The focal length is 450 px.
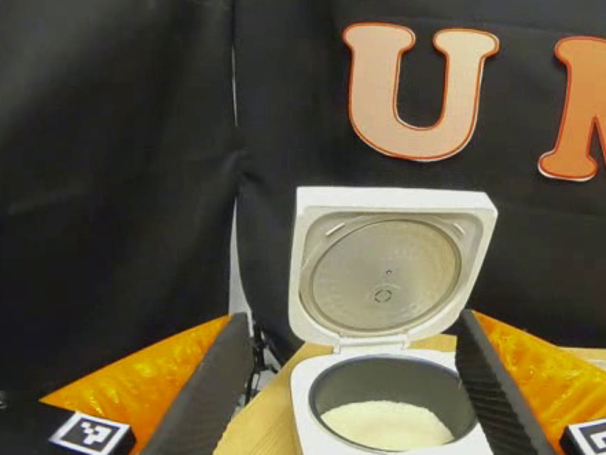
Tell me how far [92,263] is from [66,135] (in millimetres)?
256

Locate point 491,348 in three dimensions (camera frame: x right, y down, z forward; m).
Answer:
(0.055, 0.045, 0.122)

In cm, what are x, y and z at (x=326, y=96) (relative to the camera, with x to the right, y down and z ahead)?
(4.6, -30.3, 86.5)

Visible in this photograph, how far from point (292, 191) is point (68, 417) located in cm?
90.7

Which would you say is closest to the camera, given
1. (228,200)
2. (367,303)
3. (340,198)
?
(340,198)

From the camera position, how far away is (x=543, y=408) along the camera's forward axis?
0.09 metres

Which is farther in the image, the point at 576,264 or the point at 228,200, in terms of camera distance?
the point at 228,200

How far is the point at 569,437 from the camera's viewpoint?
0.229 ft

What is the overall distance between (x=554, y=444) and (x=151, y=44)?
807mm

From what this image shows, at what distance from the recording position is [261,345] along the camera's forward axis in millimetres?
1282

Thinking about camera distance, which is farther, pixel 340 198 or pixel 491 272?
pixel 491 272

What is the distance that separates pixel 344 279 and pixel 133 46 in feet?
1.84

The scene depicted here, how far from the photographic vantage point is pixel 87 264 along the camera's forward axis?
70.4cm

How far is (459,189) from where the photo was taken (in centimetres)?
78.3

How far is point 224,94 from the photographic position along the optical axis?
2.927 feet

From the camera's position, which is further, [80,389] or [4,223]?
[4,223]

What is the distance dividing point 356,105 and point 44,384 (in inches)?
33.53

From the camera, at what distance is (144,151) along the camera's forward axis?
2.481 ft

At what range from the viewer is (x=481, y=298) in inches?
33.19

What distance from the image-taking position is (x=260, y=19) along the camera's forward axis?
0.82 metres

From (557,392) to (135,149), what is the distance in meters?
0.77

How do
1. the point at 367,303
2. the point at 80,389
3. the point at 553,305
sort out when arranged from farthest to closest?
1. the point at 553,305
2. the point at 367,303
3. the point at 80,389

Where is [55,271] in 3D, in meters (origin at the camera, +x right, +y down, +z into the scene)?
(-0.406, 0.102, 0.644)
